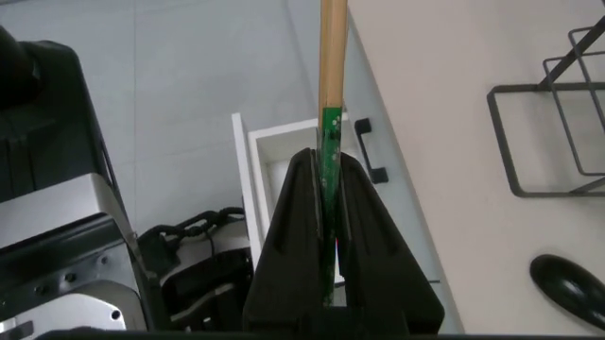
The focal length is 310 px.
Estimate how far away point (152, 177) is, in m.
1.22
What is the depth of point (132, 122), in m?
1.31
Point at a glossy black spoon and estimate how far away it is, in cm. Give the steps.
Location: (568, 283)
Edge pixels: (561, 306), (584, 269)
Size in pixels = sqrt((584 - 561)^2 + (306 - 269)^2) = 44 px
Actual size: about 3.2 cm
Depth = focal length * actual size / size in pixels = 310 * 3.2 / 44 = 22.5 cm
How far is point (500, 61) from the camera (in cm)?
32.4
